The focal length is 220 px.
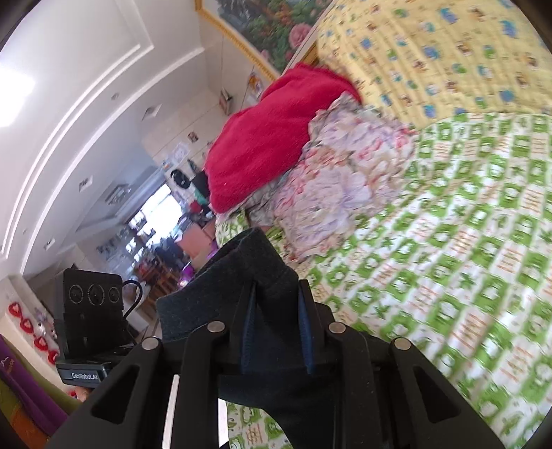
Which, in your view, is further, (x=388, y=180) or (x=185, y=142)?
(x=185, y=142)

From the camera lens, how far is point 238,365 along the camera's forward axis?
0.064m

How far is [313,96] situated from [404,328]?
21.02 inches

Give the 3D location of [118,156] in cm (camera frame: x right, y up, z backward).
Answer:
(-205.9, 90.8, -221.6)

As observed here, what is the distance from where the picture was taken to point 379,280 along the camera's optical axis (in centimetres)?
28.6

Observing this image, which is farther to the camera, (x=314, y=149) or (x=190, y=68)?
(x=190, y=68)

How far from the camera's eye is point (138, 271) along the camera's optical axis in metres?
4.097

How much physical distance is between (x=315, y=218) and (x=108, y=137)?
2.401m

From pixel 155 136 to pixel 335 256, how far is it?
2.967m

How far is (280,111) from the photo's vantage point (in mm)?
517

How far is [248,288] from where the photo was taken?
110 millimetres

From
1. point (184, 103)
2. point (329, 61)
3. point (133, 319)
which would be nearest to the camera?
point (329, 61)

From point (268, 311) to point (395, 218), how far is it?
312 mm

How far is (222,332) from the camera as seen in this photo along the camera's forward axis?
0.249 ft

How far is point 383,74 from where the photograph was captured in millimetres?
371

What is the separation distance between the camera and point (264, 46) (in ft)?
3.217

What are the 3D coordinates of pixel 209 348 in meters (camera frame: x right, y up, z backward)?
(-0.023, -0.043, -0.065)

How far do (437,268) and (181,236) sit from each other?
254.7 cm

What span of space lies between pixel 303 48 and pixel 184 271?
7.437 feet

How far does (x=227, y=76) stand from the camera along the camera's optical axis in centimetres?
180.6

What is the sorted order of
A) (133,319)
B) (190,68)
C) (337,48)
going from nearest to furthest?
1. (337,48)
2. (190,68)
3. (133,319)

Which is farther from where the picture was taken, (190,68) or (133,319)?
(133,319)

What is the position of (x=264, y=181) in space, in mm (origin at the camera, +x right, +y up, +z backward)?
(-27, 106, -530)
